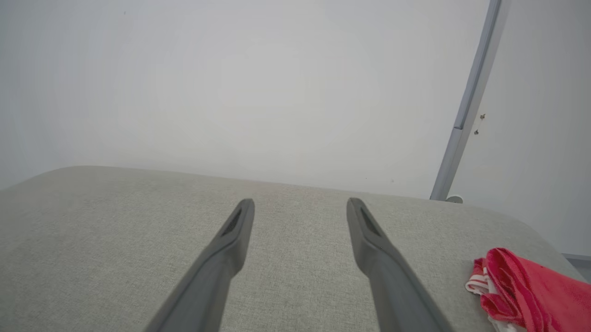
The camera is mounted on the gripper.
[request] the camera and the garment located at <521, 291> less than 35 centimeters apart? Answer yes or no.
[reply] yes
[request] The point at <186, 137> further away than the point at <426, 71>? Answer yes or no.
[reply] yes
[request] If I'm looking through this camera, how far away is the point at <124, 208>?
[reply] around 37.1 centimeters
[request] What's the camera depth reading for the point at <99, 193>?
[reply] around 41.4 centimeters
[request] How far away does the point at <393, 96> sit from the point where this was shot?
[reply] around 51.5 centimeters
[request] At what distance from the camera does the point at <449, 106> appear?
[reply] around 50.5 centimeters
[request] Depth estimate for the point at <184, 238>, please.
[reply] around 30.4 centimeters
